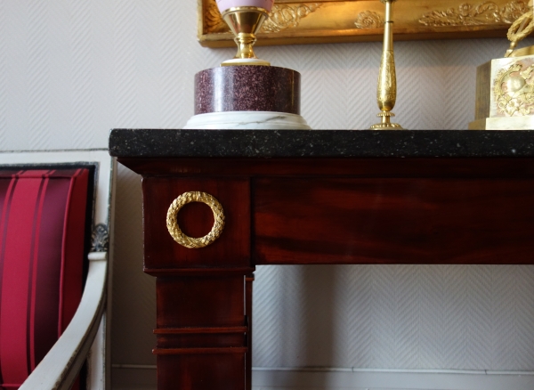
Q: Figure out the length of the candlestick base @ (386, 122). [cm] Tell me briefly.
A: Lengthwise, the candlestick base @ (386, 122) comes in at around 5.5 centimetres.
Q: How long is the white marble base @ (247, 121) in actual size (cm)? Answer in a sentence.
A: The overall length of the white marble base @ (247, 121) works out to 17.0 centimetres.
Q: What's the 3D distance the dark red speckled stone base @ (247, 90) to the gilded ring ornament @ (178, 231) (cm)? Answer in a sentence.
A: From the dark red speckled stone base @ (247, 90) to the gilded ring ornament @ (178, 231) it is 26.4 centimetres.
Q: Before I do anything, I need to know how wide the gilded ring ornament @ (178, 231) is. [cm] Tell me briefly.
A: The gilded ring ornament @ (178, 231) is roughly 6.9 centimetres across.
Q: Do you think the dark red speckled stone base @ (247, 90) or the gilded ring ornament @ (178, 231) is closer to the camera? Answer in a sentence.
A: When the dark red speckled stone base @ (247, 90) and the gilded ring ornament @ (178, 231) are compared by distance to the camera, the closer is the gilded ring ornament.
